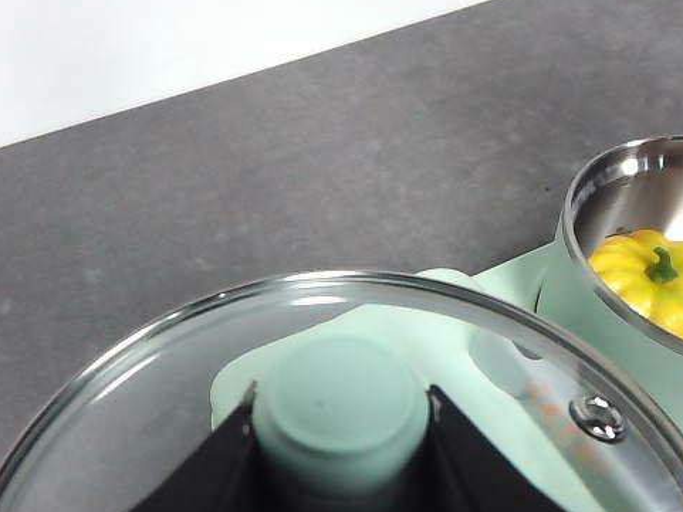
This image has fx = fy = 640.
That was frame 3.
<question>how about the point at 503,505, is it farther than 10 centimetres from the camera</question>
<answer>no</answer>
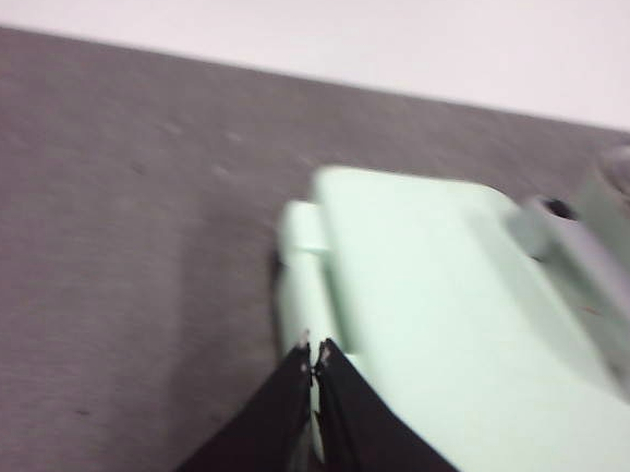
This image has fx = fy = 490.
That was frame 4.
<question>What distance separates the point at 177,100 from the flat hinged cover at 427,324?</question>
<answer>42.7 centimetres</answer>
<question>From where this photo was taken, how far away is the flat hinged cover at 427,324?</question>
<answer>26.3 centimetres</answer>
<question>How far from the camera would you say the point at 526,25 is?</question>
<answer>71.7 centimetres</answer>
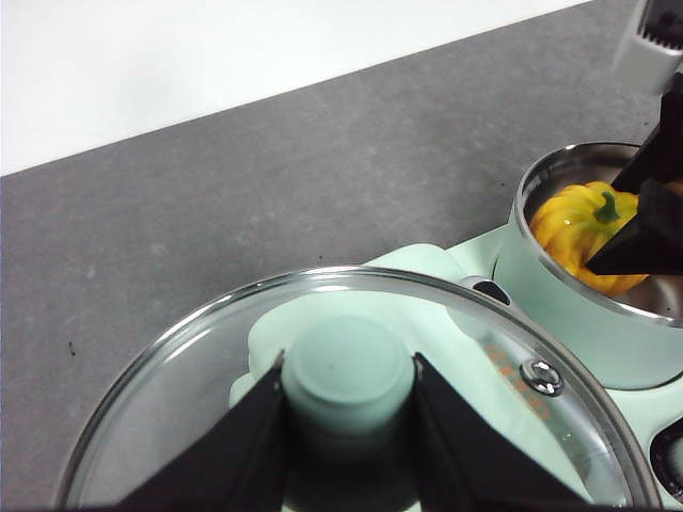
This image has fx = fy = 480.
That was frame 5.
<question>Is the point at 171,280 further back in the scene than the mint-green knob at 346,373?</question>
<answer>yes</answer>
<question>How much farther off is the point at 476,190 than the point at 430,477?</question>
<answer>44.7 centimetres</answer>
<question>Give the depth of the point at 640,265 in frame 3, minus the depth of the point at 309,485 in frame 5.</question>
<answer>25.0 centimetres</answer>
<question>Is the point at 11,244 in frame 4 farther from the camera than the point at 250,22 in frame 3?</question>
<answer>no</answer>
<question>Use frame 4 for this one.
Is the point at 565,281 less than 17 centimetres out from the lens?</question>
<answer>no</answer>
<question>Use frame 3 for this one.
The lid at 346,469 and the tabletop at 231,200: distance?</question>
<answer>46.6 centimetres</answer>
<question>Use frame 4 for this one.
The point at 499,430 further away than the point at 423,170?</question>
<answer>no</answer>
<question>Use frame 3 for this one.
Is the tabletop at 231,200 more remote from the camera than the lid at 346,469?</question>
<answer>yes</answer>
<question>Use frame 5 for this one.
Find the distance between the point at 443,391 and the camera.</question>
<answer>9.8 centimetres</answer>
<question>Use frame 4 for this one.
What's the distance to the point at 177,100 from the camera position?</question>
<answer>57.0 centimetres</answer>
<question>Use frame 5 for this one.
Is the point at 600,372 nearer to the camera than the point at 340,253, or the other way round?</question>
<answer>the point at 600,372</answer>
